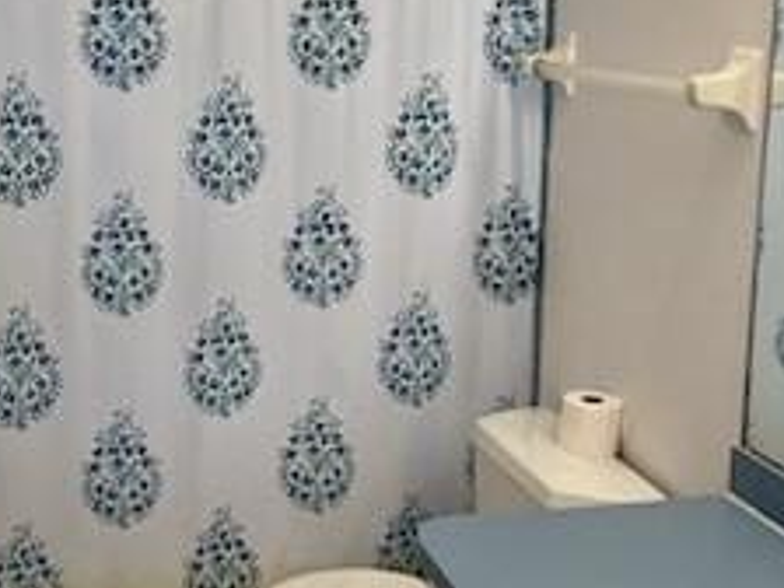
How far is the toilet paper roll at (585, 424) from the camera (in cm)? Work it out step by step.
Endpoints: (589, 389), (589, 458)
True size ≈ 12.6 cm
Size in pixels = 458 - 389 = 69 px
Focal length ≈ 1250 px
Distance = focal length × true size / size in pixels = 1250 × 12.6 / 69 = 228.3 cm
